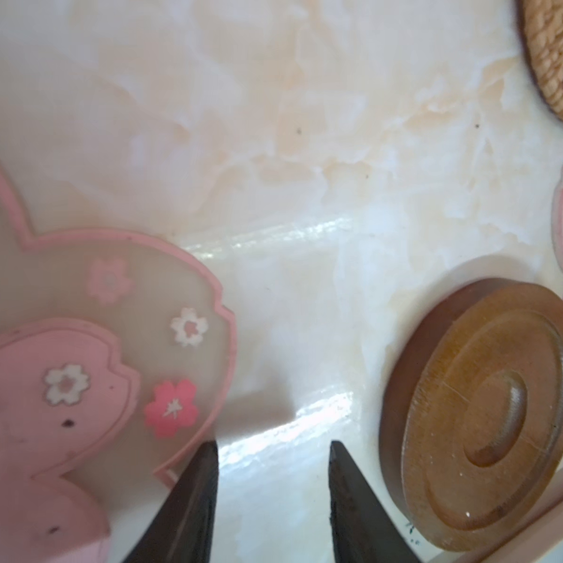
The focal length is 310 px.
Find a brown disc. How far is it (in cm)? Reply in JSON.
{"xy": [480, 405], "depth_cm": 13.1}
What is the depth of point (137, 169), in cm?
7.9
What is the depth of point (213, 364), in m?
0.093
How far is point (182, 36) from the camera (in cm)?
7.8
